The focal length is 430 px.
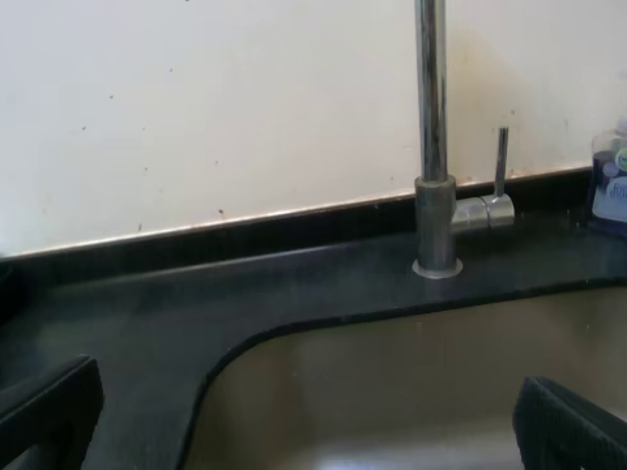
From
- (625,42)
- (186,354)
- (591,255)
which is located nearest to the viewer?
(186,354)

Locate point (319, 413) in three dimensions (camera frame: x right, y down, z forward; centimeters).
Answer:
(0.6, 17.6, 41.9)

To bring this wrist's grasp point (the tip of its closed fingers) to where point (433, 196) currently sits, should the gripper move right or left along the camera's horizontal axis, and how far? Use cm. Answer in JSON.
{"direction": "right", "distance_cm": 10.8}

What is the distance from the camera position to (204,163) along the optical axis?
478mm

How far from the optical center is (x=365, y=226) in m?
0.497

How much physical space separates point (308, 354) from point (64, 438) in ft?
1.051

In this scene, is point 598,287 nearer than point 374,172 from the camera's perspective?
Yes

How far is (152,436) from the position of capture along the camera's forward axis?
0.300 m

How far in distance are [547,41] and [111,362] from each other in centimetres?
52.9

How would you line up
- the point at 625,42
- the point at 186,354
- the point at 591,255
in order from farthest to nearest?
1. the point at 625,42
2. the point at 591,255
3. the point at 186,354

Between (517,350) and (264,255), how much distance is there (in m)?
0.285

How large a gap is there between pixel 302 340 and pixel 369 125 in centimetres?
23.9

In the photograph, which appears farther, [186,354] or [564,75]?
[564,75]

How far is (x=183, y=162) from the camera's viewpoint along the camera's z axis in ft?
1.563

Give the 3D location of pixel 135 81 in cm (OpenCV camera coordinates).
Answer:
(-18.5, -15.9, 44.1)

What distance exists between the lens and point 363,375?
1.323 ft

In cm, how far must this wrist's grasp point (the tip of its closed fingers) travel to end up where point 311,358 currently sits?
30.7

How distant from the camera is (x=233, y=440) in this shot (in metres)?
0.352

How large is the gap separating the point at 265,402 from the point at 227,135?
10.94 inches

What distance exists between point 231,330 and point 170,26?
0.305m

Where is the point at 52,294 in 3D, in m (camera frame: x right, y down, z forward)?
(-0.316, 0.072, 0.511)

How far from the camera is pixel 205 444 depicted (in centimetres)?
31.2

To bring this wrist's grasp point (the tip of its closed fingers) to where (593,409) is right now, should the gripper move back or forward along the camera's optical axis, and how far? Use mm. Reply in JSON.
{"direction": "back", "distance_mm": 17}

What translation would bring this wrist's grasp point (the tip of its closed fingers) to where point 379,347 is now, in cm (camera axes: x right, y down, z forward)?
(6.2, 6.8, 29.7)

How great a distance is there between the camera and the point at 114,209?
19.53 inches

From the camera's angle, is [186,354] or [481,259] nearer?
[186,354]

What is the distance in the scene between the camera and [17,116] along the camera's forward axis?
1.480ft
